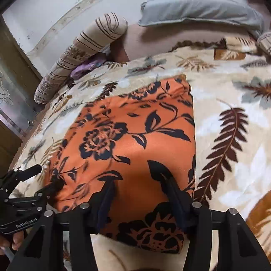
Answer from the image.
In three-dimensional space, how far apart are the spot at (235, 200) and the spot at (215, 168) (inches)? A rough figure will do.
2 in

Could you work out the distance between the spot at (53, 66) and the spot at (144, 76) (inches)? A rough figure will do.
19 in

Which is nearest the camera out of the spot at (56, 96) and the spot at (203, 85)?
the spot at (203, 85)

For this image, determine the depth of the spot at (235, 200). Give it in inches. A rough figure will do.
4 in

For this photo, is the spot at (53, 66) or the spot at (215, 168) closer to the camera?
the spot at (215, 168)

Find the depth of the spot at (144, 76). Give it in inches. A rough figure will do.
15 in

